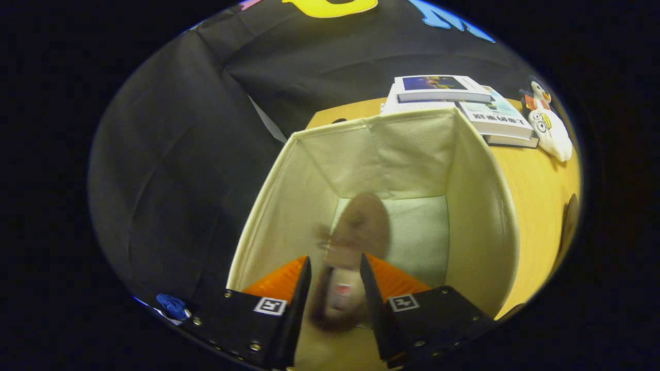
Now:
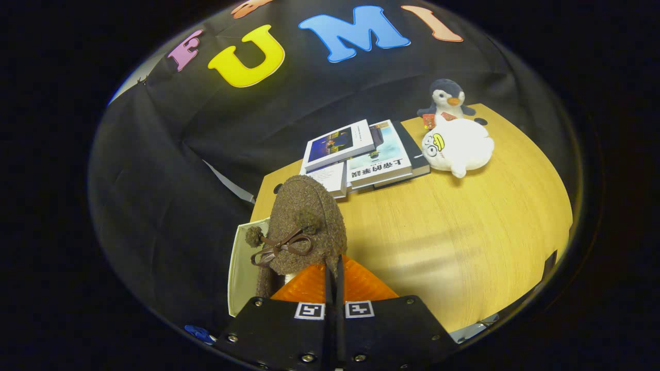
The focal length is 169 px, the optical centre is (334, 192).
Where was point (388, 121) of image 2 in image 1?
[488, 87]
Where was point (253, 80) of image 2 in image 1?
[335, 13]
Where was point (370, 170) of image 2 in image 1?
[495, 118]
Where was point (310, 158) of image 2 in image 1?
[408, 88]
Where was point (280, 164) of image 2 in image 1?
[342, 100]
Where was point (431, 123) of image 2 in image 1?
[531, 105]
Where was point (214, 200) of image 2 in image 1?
[245, 136]
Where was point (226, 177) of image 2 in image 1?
[263, 111]
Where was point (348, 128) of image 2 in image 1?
[450, 76]
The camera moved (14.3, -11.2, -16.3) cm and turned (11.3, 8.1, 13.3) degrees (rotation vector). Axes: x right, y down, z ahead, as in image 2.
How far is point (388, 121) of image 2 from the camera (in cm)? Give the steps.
Match in image 1: (488, 87)
Lens distortion: too large to triangulate
Depth by eye ≈ 51.6 cm
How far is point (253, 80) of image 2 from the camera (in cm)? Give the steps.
Match in image 1: (335, 13)
Lens distortion: too large to triangulate
Depth by eye ≈ 48.2 cm
